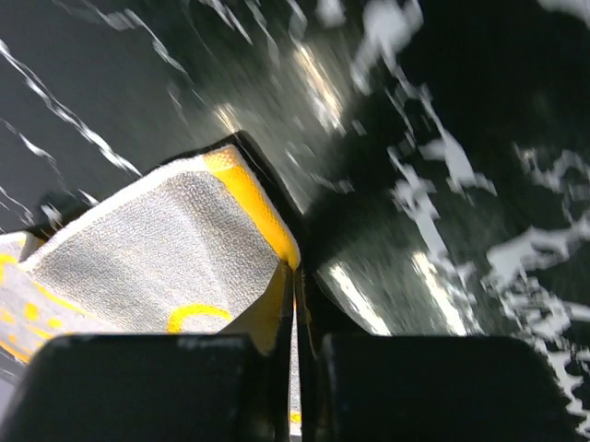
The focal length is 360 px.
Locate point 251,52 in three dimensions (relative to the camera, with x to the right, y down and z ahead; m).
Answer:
(-0.013, -0.046, 0.097)

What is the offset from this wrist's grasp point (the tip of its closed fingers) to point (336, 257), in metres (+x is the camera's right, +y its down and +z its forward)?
(0.016, -0.007, -0.010)

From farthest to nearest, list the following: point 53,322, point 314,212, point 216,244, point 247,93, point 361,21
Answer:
point 53,322 > point 216,244 > point 314,212 > point 247,93 > point 361,21

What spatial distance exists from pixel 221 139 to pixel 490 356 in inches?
4.13

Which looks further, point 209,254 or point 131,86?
point 209,254

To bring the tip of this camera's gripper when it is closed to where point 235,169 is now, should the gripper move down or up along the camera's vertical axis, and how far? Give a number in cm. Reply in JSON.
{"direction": "up", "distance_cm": 3.8}

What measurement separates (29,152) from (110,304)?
96mm

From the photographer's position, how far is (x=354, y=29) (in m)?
0.09

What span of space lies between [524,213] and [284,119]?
0.242ft

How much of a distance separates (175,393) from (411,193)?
0.09m

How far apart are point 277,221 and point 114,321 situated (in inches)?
6.04

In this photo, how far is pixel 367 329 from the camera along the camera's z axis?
0.16 m

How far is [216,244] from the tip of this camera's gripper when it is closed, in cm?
3.5

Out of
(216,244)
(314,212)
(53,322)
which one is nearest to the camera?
(314,212)

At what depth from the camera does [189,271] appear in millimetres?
171

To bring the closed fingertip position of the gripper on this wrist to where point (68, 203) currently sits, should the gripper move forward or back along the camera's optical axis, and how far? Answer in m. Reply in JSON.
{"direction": "forward", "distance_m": 0.028}

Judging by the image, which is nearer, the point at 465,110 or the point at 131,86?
the point at 465,110

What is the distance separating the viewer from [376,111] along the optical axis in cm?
9.6

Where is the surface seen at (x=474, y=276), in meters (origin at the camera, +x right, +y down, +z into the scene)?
(0.060, 0.018, 0.123)

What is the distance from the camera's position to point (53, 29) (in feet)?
0.37

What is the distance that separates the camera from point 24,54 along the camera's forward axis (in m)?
0.12

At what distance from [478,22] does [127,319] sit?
8.88 inches

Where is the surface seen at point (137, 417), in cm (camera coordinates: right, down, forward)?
(-1.3, 1.6, 3.0)

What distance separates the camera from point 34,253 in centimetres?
20.0

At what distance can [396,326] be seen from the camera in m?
0.16

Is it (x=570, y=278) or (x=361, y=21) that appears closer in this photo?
(x=361, y=21)

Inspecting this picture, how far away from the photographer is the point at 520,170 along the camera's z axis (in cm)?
9.4
